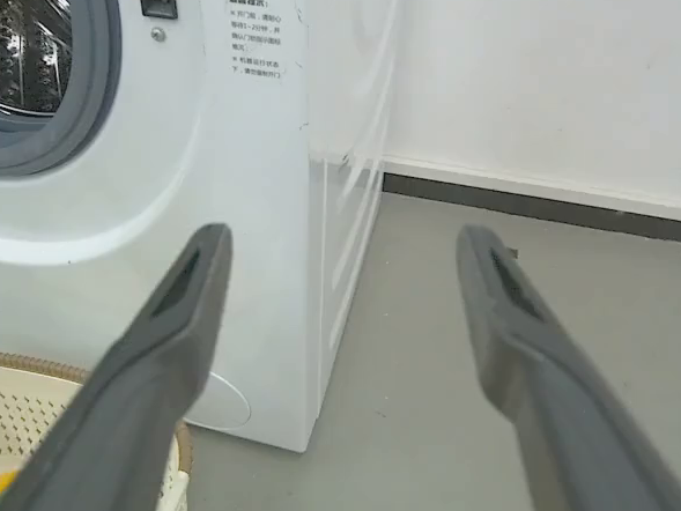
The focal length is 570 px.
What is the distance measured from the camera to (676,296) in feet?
2.741

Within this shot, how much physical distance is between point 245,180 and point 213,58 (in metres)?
0.087

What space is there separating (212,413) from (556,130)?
62.4 cm

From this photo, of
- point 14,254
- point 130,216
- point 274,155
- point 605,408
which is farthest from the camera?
point 14,254

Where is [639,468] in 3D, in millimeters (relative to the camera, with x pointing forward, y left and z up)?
(68, -35, -25)

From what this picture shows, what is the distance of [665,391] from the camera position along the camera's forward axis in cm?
71.9

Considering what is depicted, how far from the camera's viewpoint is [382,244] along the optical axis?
0.904 m

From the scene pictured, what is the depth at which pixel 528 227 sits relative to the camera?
94.0cm

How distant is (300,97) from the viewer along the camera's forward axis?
0.331 meters

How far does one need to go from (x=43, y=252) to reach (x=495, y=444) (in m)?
0.515

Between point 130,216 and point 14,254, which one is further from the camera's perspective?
point 14,254

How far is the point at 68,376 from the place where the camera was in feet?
1.723

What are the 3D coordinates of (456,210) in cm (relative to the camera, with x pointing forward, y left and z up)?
(96.8, -19.5, 7.7)

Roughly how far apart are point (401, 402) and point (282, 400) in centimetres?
19.6

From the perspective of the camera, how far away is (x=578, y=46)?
75.8cm

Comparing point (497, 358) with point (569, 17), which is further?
point (569, 17)

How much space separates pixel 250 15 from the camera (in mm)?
304

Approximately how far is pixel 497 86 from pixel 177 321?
2.685 feet

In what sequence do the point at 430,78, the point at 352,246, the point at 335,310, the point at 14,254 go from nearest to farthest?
1. the point at 14,254
2. the point at 335,310
3. the point at 352,246
4. the point at 430,78

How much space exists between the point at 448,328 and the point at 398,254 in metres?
0.154

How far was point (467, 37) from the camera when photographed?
78.5cm

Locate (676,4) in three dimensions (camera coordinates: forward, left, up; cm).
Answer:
(69.7, -42.8, 31.9)

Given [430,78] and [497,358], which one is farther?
[430,78]
